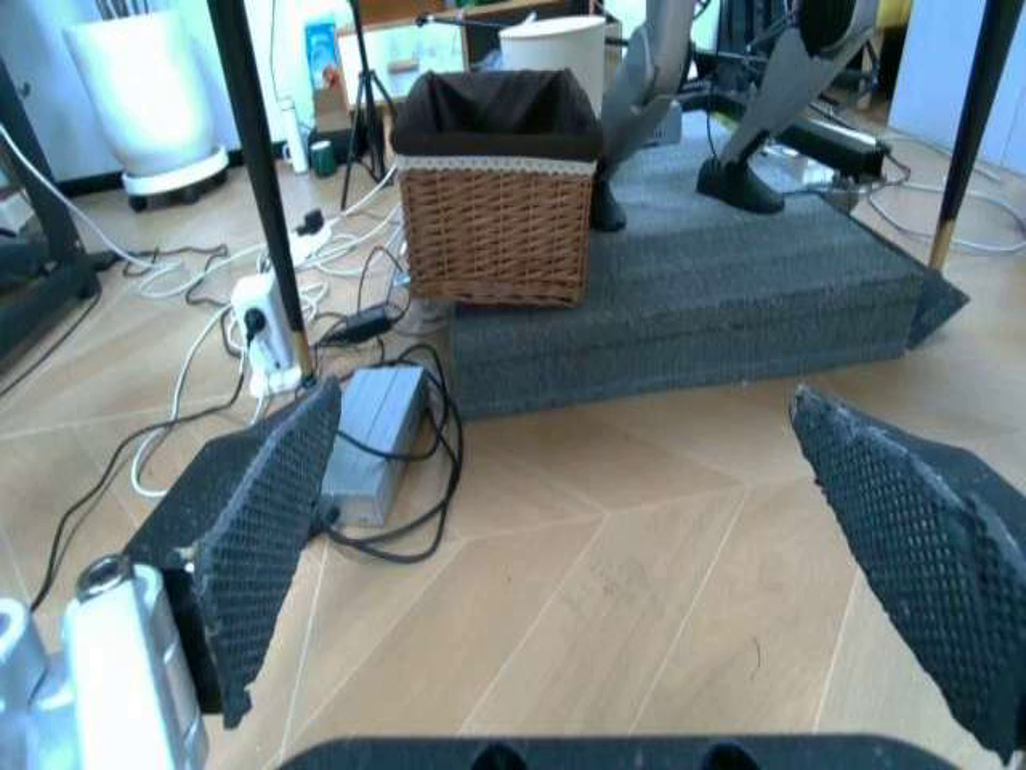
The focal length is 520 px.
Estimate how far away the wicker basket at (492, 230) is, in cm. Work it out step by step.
Real size ≈ 29.0 cm
Endpoints: (406, 228), (587, 233)
Size in pixels = √((587 - 406)² + (233 - 228)²) = 181 px
Distance from the camera = focal length · real size / size in pixels = 520 · 29.0 / 181 = 83.3 cm
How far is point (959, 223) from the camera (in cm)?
119.6
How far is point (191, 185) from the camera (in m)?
2.076
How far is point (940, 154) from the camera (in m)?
1.518
